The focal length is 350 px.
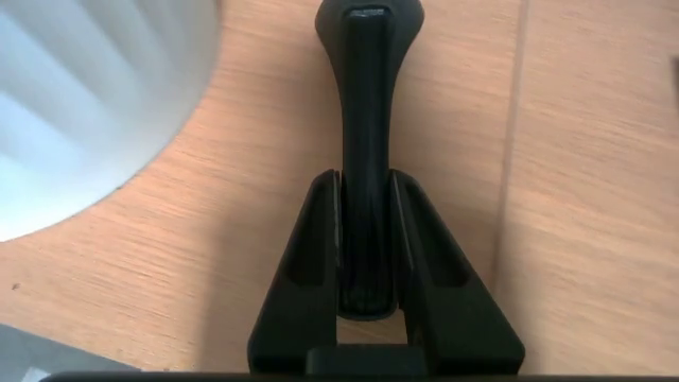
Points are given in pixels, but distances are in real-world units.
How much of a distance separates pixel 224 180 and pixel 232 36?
7.3 centimetres

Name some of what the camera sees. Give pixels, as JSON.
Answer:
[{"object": "black handle", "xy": [365, 86]}]

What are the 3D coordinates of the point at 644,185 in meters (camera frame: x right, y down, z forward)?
(0.131, -0.003, 0.148)

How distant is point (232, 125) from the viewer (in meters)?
0.16

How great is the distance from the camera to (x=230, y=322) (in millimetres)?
131

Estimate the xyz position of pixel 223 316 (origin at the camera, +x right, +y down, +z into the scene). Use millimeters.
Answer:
(-44, 48, 132)

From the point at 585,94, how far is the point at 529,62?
3.1cm

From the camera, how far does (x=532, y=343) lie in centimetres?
12.7

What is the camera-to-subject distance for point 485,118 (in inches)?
6.52

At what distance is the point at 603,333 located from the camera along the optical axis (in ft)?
0.42

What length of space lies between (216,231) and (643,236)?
6.75 inches

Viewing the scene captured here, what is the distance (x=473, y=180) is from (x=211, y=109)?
121 mm

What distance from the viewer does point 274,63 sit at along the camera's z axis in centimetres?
16.5

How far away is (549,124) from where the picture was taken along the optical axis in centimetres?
16.4

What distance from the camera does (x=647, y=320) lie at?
12.9 centimetres
